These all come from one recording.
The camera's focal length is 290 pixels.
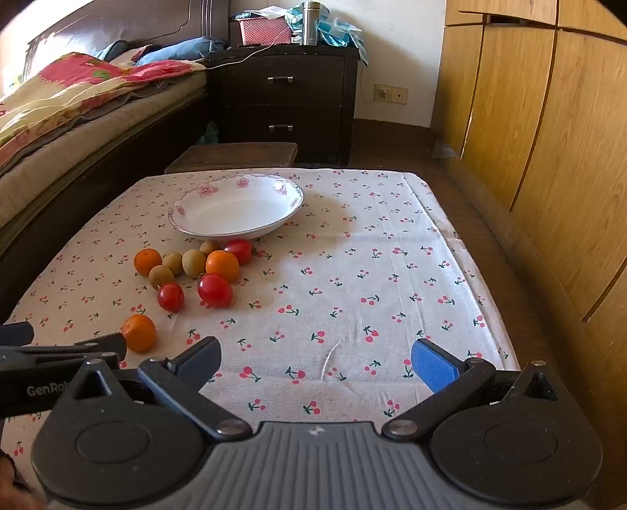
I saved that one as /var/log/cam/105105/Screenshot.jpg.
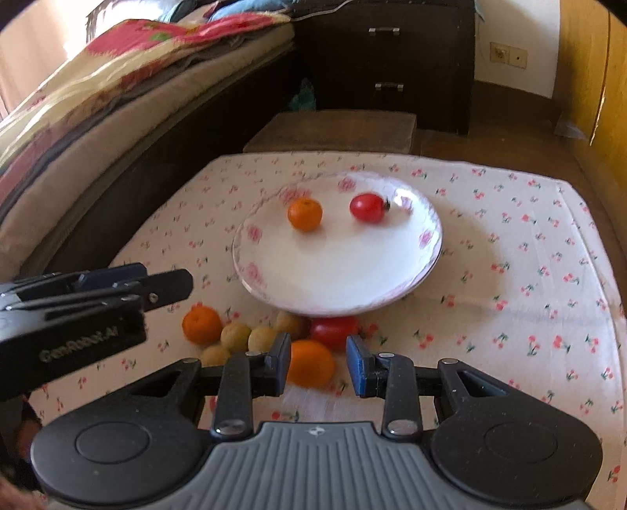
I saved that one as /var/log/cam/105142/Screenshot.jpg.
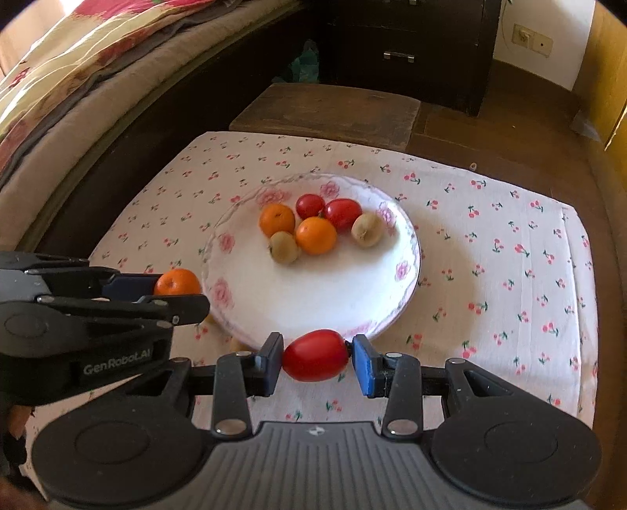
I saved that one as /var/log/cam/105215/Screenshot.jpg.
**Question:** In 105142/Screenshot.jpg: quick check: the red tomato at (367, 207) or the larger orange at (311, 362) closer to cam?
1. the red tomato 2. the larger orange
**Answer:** 2

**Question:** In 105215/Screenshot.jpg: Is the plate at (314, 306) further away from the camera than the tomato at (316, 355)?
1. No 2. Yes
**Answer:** 2

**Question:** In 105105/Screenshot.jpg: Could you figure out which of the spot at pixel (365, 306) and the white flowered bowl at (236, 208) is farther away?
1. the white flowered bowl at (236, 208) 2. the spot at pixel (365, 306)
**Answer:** 1

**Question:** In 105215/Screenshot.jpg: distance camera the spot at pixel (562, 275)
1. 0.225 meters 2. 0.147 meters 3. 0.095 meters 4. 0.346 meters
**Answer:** 1

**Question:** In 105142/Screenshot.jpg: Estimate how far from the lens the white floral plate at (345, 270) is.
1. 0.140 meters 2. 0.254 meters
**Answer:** 2

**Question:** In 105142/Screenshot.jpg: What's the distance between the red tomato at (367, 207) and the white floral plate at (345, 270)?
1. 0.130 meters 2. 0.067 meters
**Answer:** 2

